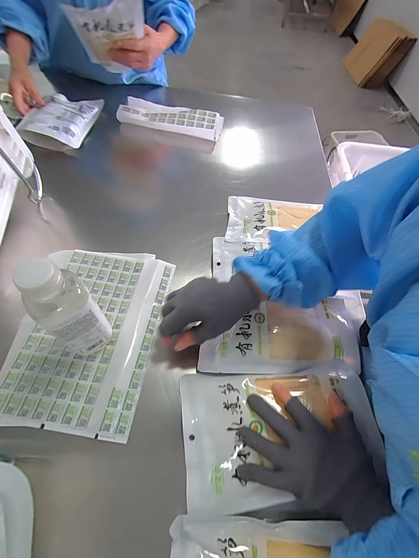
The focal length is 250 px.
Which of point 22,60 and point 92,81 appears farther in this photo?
point 92,81

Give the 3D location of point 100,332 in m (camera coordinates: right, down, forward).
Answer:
(-0.157, 0.077, 0.357)

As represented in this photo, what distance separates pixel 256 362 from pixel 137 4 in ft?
2.421

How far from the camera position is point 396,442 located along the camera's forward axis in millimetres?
226

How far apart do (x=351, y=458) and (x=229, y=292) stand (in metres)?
0.235

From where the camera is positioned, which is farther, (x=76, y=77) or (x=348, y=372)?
(x=76, y=77)

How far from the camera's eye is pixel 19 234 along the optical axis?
0.556 m

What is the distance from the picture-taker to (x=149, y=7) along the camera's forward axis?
70.2 cm

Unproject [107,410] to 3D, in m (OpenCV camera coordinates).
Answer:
(-0.138, 0.178, 0.337)

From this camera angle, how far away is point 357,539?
0.233 meters

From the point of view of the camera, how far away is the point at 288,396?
0.335 meters

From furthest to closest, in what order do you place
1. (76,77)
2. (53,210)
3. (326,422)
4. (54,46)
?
(76,77)
(54,46)
(53,210)
(326,422)

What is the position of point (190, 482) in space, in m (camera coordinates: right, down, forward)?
(-0.023, 0.253, 0.310)

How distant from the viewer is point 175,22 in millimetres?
700

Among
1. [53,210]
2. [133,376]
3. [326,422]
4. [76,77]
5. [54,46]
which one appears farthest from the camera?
[76,77]

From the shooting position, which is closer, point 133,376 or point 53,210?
point 133,376

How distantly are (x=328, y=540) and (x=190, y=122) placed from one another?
0.879 metres

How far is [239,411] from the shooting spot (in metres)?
0.337

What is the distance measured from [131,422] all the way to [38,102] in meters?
0.853

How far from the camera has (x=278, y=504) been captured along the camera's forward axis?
29.6 centimetres

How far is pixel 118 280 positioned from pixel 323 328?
0.366 meters

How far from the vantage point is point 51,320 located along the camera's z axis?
0.909 feet

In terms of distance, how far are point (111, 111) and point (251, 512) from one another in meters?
1.055
